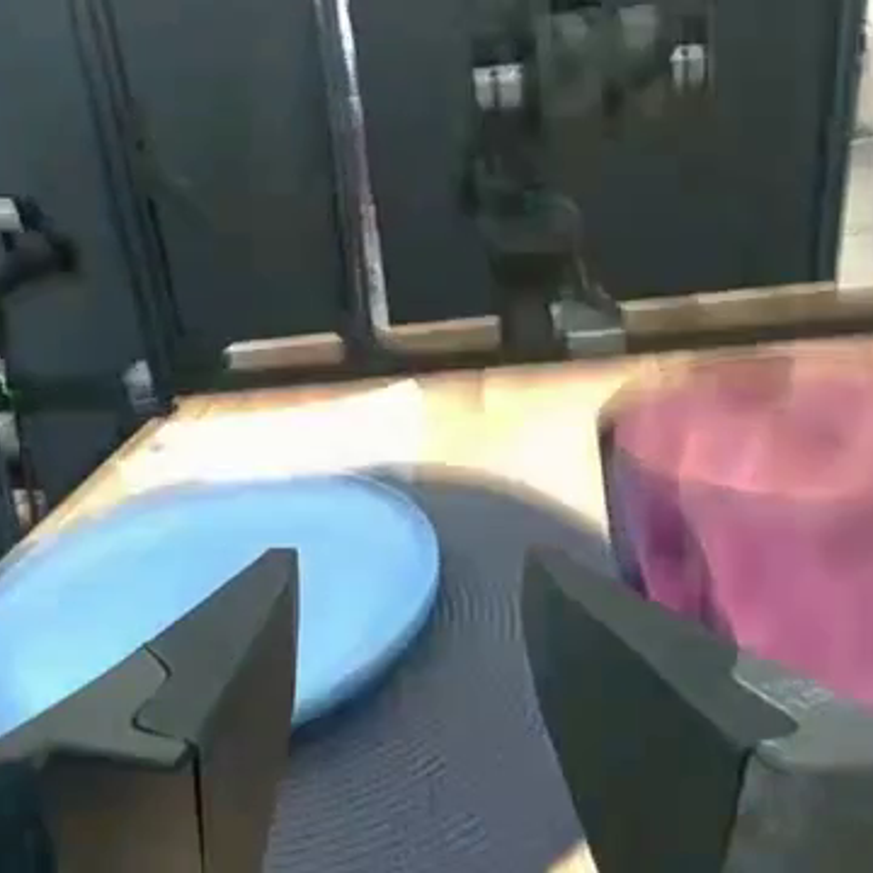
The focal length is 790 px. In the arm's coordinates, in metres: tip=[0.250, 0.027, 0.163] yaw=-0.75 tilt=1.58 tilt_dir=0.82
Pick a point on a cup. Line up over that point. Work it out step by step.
Cup: pixel (828, 534)
Spot straight below the gripper: below the picture
Offset right in the picture ~ 0.083 m
Offset up in the picture ~ 0.040 m
Picture right, in the arm's axes = (cos(yaw), sin(yaw)) = (cos(-0.75), sin(-0.75)) = (0.732, -0.682)
Picture up, in the arm's axes = (-sin(yaw), cos(yaw)) = (0.682, 0.732)
Move = offset right * picture right + offset up * picture up = 0.083 * (0.732, -0.682) + 0.040 * (0.682, 0.732) = (0.088, -0.027) m
New position = tip + move = (0.250, 0.027) + (0.088, -0.027) = (0.338, 0.000) m
Distance to move = sqrt(0.088**2 + (-0.027)**2) = 0.092 m
Lined up before the move (within 0.02 m)? 0.092 >= 0.02, so no
